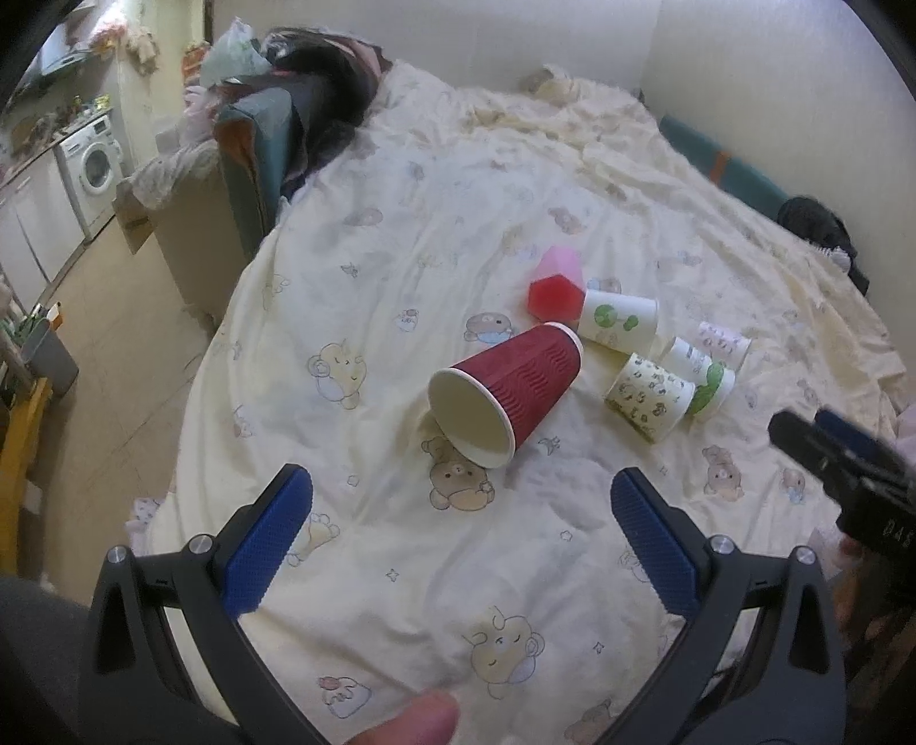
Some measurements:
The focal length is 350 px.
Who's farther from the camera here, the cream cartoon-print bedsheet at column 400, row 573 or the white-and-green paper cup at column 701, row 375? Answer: white-and-green paper cup
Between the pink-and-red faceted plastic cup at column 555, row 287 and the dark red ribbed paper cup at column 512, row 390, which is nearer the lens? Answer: dark red ribbed paper cup
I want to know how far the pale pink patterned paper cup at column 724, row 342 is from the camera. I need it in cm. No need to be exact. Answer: 33
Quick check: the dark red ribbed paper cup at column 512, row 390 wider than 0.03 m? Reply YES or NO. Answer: YES
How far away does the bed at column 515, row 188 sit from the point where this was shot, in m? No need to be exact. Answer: 0.58
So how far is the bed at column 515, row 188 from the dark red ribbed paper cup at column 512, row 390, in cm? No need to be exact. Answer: 49
